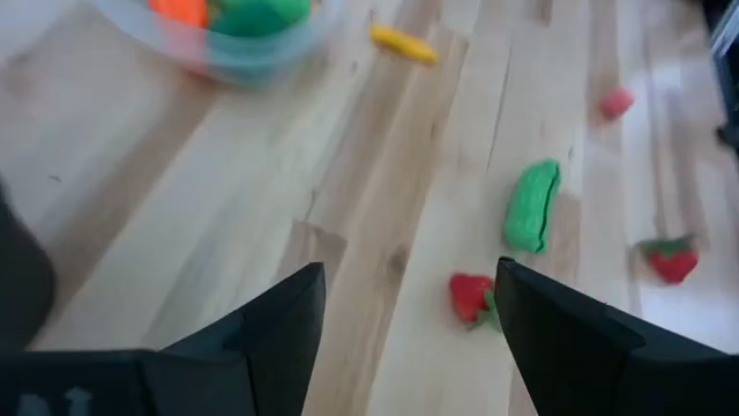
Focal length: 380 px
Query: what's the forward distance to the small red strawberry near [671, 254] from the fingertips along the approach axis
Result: 16.8 centimetres
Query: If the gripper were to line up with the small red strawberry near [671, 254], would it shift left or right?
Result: right
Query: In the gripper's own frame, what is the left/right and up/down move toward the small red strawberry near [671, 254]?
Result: 22.5 centimetres to the right, 7.6 centimetres down
